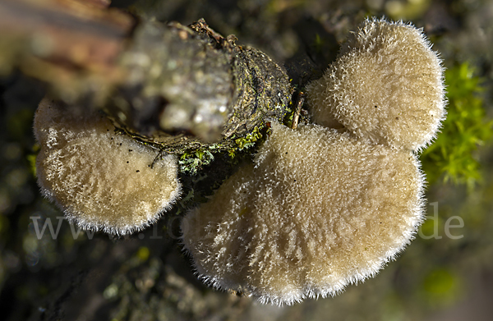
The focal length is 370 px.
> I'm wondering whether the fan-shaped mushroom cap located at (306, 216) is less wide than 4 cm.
yes
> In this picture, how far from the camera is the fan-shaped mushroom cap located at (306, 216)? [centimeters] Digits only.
3.2
